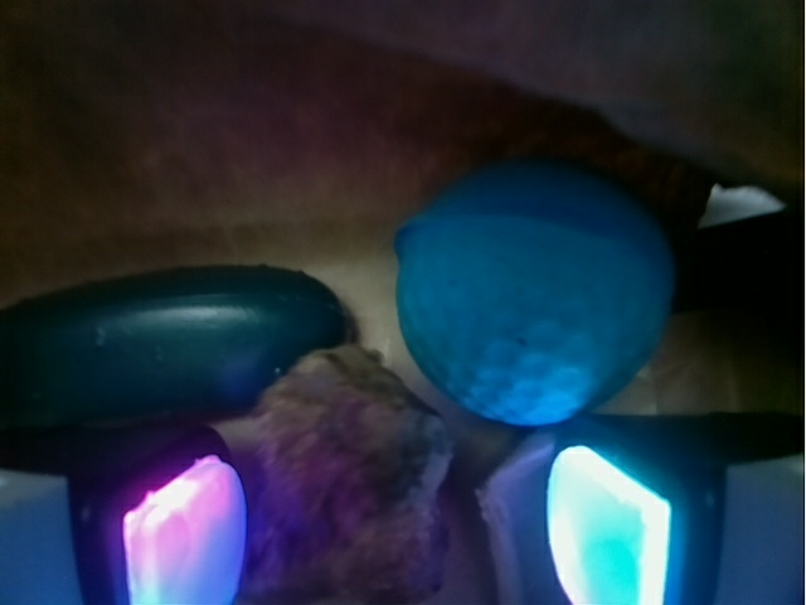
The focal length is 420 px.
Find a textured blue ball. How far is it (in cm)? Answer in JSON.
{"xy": [535, 295], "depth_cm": 5.1}
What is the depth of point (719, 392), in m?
0.076
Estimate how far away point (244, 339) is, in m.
0.063
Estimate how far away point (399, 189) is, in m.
0.074
